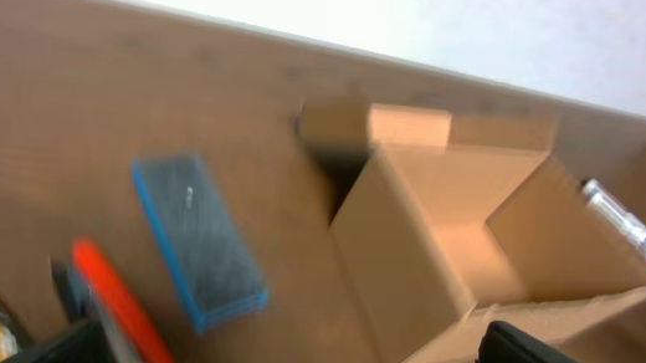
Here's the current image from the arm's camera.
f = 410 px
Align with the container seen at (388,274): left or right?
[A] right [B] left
A

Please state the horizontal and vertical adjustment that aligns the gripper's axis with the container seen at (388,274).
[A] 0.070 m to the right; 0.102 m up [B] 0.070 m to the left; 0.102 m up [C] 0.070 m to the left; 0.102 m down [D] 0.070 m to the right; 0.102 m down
D

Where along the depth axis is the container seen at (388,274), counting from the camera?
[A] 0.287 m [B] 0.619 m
A

